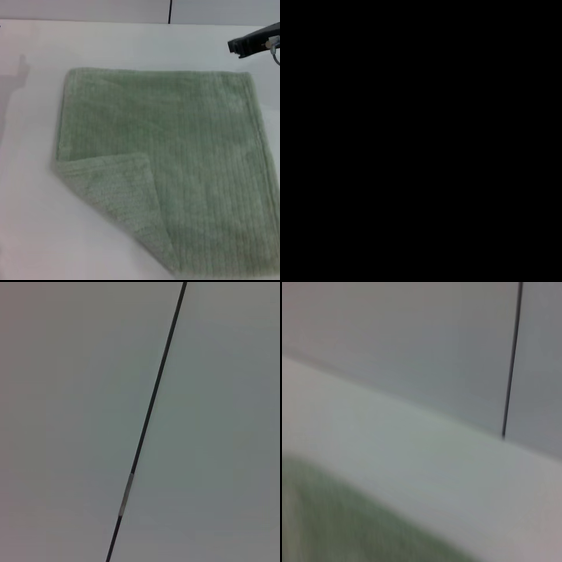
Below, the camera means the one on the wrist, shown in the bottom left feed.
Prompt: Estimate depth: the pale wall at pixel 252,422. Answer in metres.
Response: Maybe 0.364 metres.

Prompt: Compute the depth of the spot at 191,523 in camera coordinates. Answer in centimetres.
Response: Approximately 36.3 centimetres.

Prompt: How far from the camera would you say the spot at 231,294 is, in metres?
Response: Approximately 0.370 metres.

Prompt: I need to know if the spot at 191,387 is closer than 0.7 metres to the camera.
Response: yes

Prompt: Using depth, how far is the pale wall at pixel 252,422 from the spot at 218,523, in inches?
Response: Somewhere around 4.3 inches.

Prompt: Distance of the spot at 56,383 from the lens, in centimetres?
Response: About 37.7 centimetres.

